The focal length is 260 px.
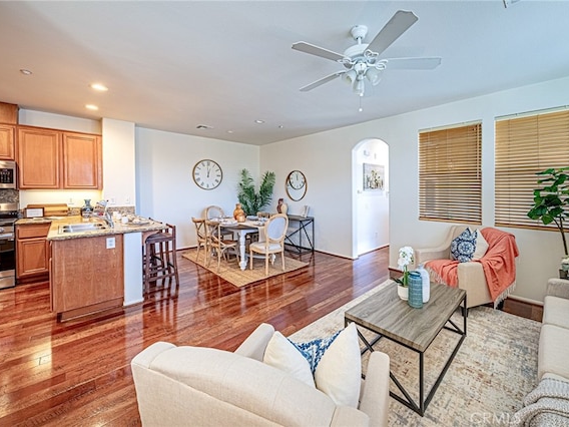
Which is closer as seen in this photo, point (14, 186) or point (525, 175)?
point (525, 175)

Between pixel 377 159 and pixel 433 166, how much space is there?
204 centimetres

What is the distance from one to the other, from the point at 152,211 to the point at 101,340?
353 cm

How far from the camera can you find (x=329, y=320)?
8.95 feet

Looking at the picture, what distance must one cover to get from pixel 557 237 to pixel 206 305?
13.7ft

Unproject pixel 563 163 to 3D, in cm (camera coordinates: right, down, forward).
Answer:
(319, -57, 288)

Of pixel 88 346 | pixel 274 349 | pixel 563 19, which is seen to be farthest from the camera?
pixel 88 346

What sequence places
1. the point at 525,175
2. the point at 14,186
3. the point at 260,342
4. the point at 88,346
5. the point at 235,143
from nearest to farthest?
the point at 260,342
the point at 88,346
the point at 525,175
the point at 14,186
the point at 235,143

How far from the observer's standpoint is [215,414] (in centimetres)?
76

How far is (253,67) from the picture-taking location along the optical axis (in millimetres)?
2649

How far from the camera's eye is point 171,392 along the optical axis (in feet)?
2.68

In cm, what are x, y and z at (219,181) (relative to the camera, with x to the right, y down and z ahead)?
(-160, -78, 651)

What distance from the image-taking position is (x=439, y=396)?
171cm

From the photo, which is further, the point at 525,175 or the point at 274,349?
the point at 525,175

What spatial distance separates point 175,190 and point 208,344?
4.23 meters

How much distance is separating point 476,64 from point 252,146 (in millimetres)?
5347

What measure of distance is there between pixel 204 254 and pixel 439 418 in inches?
174

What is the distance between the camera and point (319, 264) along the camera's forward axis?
485cm

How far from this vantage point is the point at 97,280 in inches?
116

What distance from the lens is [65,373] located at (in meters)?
2.02

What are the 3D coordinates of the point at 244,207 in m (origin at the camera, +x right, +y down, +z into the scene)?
(-1.00, -0.14, 6.67)

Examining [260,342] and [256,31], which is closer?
[260,342]

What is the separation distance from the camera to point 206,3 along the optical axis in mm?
1768
